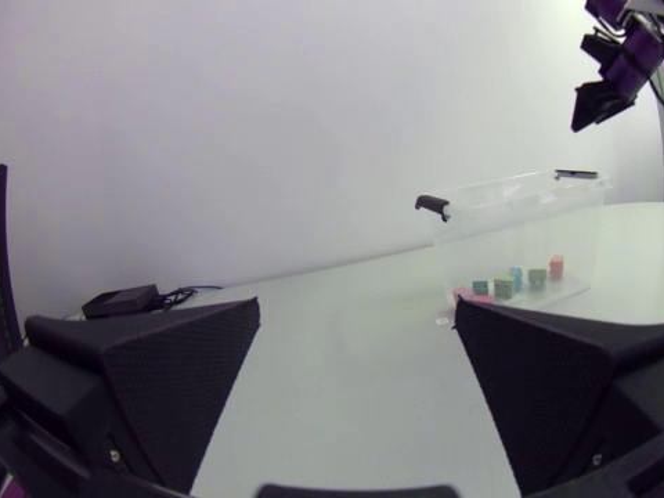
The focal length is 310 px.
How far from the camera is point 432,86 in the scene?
2.314 feet

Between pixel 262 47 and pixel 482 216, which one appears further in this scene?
pixel 262 47

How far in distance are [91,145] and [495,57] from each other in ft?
4.064

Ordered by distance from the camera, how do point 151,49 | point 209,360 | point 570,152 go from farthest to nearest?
point 570,152 > point 151,49 > point 209,360

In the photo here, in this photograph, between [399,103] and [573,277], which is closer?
[573,277]

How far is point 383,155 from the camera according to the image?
75.4 cm

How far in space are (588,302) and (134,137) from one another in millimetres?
1093

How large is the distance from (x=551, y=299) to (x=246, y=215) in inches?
27.64

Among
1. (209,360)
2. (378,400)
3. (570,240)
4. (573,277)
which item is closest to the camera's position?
(209,360)

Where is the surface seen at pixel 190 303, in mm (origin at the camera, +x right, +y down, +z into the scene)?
(-368, 145, 748)

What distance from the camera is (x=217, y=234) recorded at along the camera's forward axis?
804 mm

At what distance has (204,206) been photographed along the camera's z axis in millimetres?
783

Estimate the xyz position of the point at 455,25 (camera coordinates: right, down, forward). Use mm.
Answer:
(333, -614, 654)

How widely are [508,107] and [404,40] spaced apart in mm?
347

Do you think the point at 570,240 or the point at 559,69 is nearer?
the point at 570,240

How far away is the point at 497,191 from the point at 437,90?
0.378m

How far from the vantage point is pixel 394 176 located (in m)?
0.768

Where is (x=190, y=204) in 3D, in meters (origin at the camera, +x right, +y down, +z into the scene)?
(-0.385, -0.115, 0.781)

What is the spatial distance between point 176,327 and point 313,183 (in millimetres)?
726

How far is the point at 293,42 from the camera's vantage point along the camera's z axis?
0.673 meters

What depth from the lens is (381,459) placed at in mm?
237

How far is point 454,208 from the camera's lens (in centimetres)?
34.5

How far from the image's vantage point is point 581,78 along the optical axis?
67.7cm
